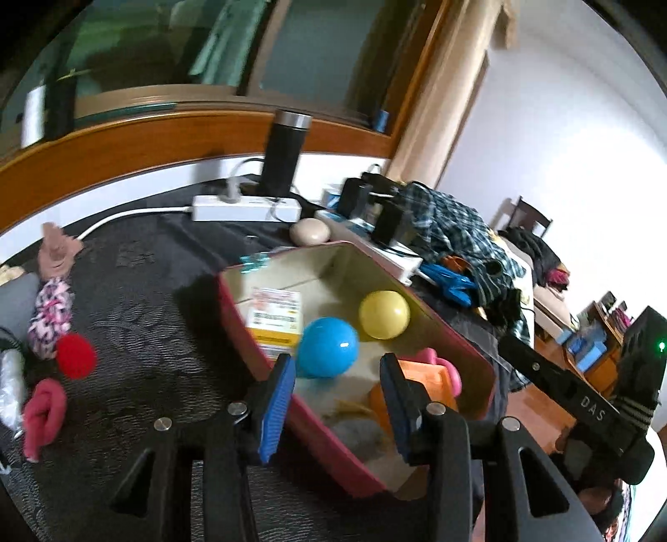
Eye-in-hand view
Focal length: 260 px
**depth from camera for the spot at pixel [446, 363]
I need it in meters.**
0.226 meters

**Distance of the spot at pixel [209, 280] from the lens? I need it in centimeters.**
27.8 centimeters

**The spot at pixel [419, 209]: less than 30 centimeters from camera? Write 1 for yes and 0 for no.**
0

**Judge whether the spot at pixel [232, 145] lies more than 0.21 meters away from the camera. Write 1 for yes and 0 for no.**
1

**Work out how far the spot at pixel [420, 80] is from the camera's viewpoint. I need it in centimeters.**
84.0 centimeters

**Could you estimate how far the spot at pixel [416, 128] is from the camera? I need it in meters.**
0.986 meters

